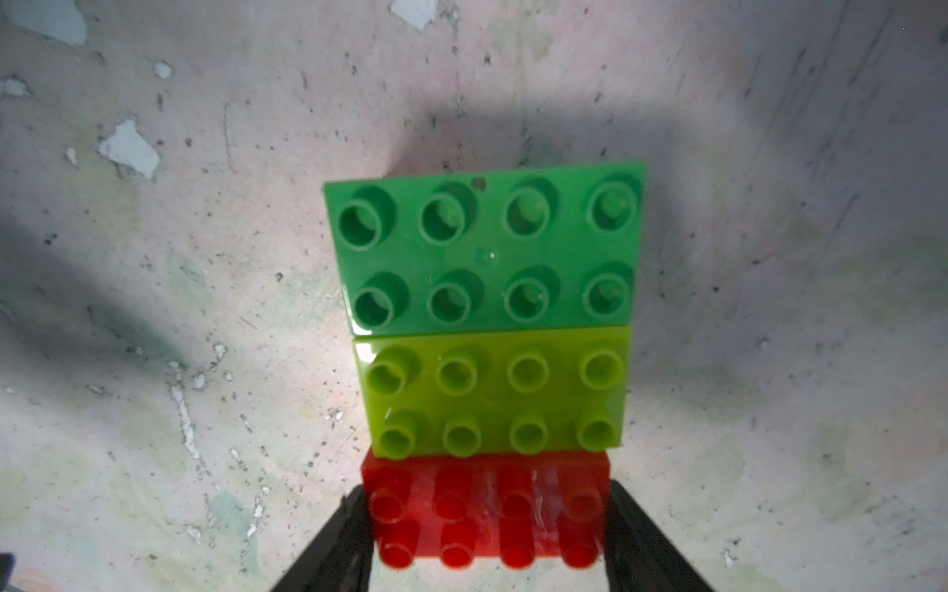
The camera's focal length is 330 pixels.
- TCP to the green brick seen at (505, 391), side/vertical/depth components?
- 0.6 centimeters to the right, 3.8 centimeters up, 0.4 centimeters back
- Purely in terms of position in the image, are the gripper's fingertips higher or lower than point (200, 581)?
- higher
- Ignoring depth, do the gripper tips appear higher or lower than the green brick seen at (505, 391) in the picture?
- lower
